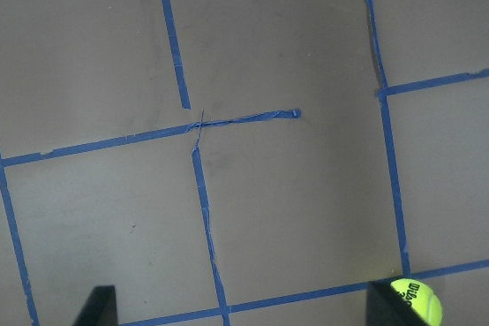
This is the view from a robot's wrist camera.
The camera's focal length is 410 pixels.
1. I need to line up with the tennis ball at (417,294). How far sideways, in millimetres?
Roughly 229 millimetres to the right.
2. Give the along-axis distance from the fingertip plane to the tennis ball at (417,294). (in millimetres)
The tennis ball at (417,294) is 306 millimetres ahead.
